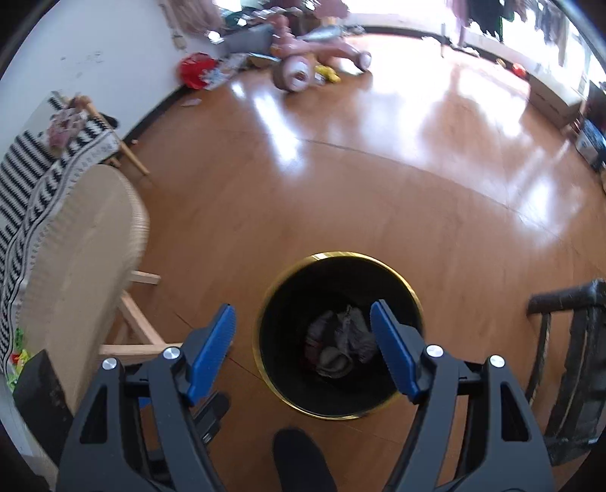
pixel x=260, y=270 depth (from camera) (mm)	663
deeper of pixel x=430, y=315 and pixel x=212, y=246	pixel x=212, y=246
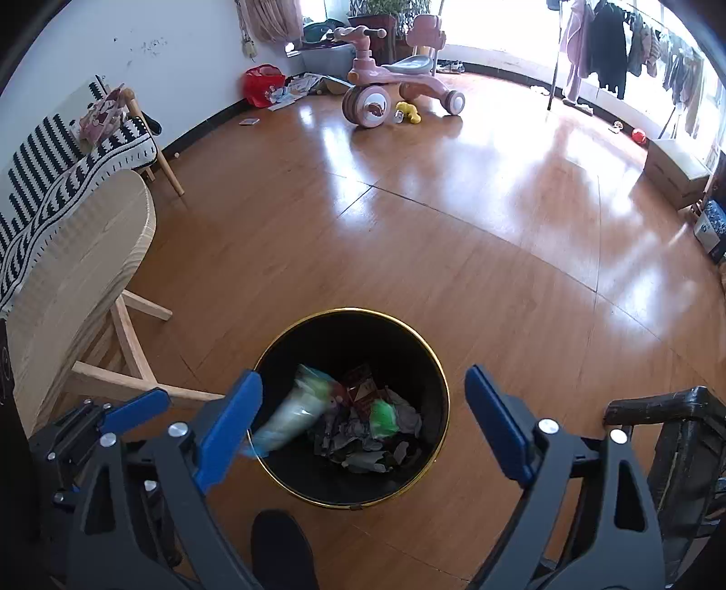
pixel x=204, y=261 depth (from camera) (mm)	814
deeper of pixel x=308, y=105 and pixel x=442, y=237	pixel x=308, y=105
